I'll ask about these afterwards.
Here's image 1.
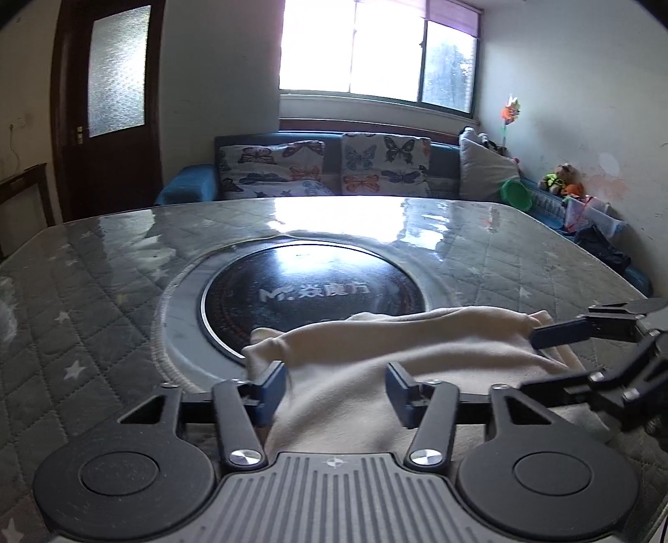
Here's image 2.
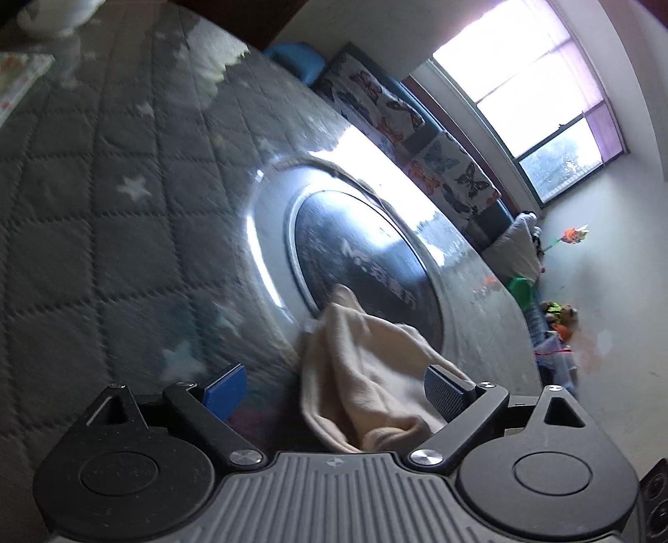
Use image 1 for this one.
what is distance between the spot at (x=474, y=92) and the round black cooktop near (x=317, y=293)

It's about 3.420 m.

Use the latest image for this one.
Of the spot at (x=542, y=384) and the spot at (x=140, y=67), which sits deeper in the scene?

The spot at (x=542, y=384) is the farther one.

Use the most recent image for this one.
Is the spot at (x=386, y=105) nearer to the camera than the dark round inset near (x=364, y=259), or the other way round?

It's the dark round inset near (x=364, y=259).

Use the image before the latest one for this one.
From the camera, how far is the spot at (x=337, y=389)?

Close to 0.176 m.

